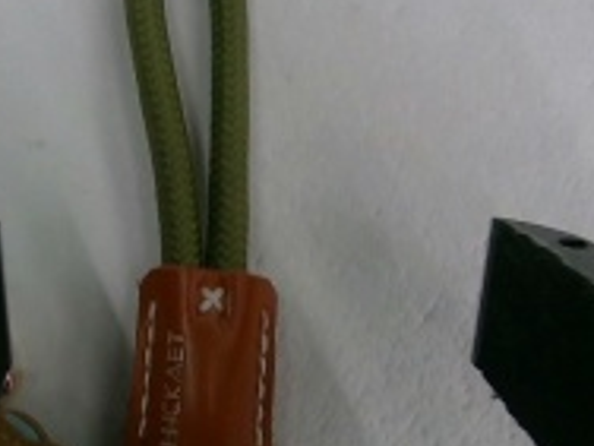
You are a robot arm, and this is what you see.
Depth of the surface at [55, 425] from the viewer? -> 4.5 inches
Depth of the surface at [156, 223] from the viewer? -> 4.8 inches
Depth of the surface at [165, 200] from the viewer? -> 4.6 inches
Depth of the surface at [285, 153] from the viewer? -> 5.1 inches
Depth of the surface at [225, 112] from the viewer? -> 4.8 inches
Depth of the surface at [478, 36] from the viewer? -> 5.5 inches
